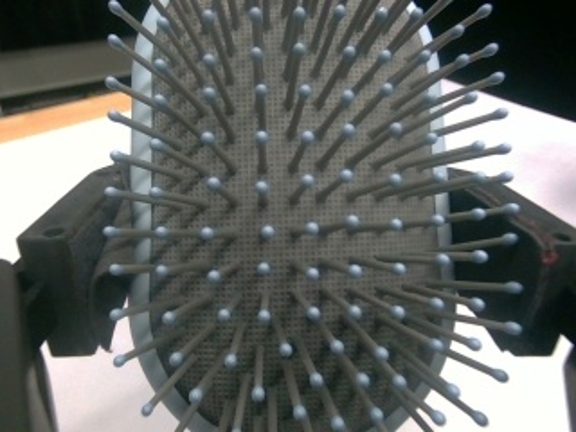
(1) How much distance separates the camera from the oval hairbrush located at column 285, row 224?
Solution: About 89 mm
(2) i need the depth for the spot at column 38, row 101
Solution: About 1557 mm
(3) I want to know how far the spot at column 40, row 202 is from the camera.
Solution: About 273 mm
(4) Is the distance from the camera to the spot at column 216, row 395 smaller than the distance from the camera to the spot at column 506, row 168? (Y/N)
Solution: Y
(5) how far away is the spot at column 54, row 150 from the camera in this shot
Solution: About 328 mm
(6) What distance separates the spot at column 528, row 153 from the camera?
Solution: About 398 mm
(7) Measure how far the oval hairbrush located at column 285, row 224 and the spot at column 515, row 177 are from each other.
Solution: About 342 mm
